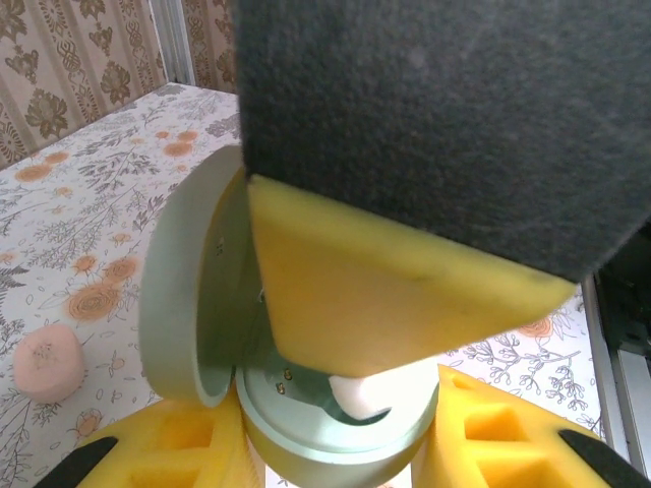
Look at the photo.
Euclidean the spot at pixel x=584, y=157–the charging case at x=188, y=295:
4.5 cm
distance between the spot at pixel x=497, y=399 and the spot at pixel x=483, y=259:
4.6 cm
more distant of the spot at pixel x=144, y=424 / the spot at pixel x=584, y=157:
The spot at pixel x=144, y=424
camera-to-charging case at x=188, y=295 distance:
5.1 cm
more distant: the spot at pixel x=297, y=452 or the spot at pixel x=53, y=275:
The spot at pixel x=53, y=275
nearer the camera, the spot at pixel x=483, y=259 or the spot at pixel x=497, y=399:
The spot at pixel x=483, y=259
